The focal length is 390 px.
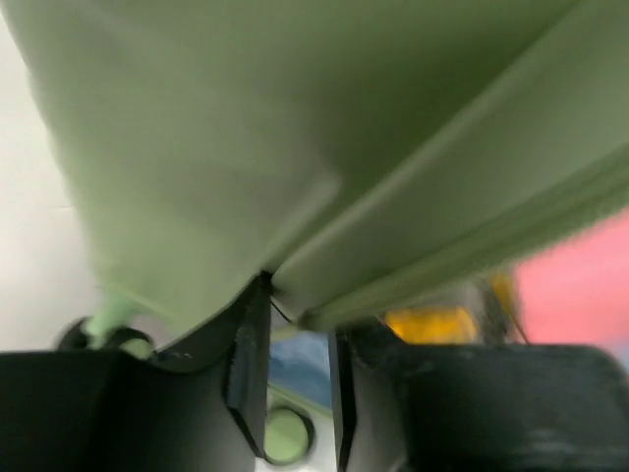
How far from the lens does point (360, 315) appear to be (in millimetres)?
100

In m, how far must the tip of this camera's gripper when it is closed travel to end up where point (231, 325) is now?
0.057

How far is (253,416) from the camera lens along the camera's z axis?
9.7 centimetres

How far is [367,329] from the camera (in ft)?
0.298

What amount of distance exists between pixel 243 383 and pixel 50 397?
57mm

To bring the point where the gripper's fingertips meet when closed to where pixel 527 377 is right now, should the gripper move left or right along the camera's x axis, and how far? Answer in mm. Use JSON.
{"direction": "right", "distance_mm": 24}

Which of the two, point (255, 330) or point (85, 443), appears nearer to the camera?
point (85, 443)

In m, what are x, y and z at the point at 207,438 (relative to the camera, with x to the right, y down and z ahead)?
(-0.018, 0.033, 0.064)

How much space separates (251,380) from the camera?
9.4 centimetres

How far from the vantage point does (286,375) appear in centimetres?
40.6

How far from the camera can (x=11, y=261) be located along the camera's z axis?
13.86 inches

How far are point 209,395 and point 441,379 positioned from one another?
0.042 metres

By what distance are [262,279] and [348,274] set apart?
3.4 centimetres

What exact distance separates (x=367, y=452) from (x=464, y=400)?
0.131 ft

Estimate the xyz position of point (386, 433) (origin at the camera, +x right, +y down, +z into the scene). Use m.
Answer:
(0.009, 0.024, 0.048)

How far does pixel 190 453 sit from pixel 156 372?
2.6 centimetres

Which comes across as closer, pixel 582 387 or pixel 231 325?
pixel 582 387

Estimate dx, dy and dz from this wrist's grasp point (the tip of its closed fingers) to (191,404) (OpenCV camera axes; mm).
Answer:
(-12, 6, -97)

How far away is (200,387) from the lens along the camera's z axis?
0.056 metres

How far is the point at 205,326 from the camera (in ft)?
0.310

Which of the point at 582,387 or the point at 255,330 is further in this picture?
the point at 255,330

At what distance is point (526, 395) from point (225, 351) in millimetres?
58

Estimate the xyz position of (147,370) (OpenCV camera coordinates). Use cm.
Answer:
(-1.9, 1.4, 4.2)

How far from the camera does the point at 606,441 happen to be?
2.9cm
